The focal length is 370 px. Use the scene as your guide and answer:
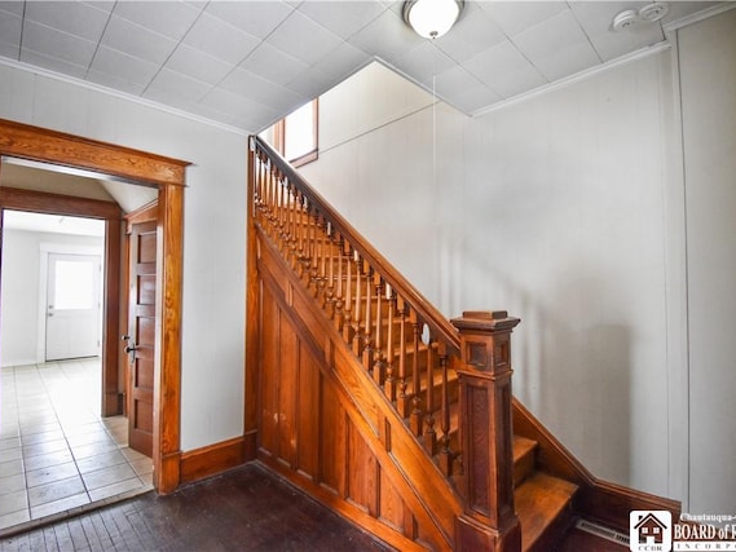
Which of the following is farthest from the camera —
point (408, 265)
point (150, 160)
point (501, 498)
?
point (408, 265)

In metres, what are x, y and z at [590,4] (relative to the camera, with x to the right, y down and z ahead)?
(1.03, -1.25, 1.66)

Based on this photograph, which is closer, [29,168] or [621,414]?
[621,414]

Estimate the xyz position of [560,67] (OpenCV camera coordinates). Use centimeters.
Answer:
(116, -125, 216)

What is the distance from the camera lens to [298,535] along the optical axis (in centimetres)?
209

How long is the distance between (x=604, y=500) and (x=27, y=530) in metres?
3.33

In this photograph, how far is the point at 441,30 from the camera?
5.55 ft

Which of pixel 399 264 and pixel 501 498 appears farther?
pixel 399 264

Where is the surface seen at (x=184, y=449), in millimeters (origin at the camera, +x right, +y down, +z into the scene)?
(-1309, 1240, 2684)

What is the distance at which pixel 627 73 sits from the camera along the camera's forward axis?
2.06m

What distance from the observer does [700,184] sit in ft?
5.64

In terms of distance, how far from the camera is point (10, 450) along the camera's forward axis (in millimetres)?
3315

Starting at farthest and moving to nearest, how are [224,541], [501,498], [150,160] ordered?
[150,160] → [224,541] → [501,498]

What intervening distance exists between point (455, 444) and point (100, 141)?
111 inches

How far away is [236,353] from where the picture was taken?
297 cm

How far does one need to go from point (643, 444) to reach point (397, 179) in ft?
8.79

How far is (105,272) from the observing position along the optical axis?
4076 millimetres

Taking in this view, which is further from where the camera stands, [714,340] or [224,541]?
[224,541]

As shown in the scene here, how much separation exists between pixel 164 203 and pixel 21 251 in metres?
6.52

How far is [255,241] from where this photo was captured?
3.06m

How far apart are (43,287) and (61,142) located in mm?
6628

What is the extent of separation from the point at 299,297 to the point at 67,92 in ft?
6.03

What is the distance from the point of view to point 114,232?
4.15 meters
